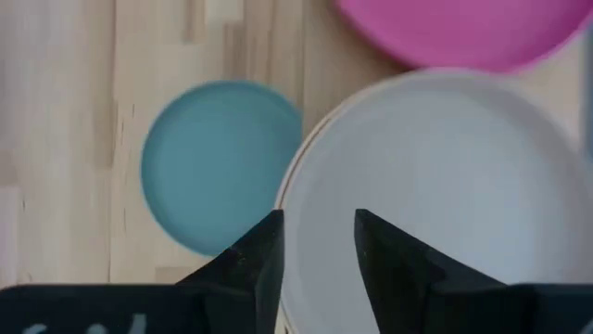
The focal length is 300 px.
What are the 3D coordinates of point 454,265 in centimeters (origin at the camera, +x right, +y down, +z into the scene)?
(3.5, 2.1, 6.6)

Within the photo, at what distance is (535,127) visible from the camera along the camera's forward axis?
17.4 cm

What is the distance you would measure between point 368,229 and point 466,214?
0.132 meters

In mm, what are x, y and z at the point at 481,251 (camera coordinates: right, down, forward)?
(119, 53, 189)

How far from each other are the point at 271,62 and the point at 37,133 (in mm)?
261

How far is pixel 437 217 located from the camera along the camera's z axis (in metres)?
0.186

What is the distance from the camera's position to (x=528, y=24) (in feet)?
0.640

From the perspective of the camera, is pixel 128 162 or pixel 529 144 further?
pixel 128 162

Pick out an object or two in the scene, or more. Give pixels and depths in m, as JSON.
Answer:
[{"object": "pale blue plate", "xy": [218, 162], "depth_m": 0.333}]

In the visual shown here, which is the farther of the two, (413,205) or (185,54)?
(185,54)

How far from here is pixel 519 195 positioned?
0.613ft

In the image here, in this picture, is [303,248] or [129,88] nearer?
[303,248]

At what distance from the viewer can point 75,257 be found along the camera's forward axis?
31.9 centimetres

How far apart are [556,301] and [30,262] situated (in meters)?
0.427

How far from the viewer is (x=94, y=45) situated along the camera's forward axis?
12.62 inches

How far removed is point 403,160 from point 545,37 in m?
0.124

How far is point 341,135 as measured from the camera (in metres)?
0.162

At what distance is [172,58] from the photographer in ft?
1.080
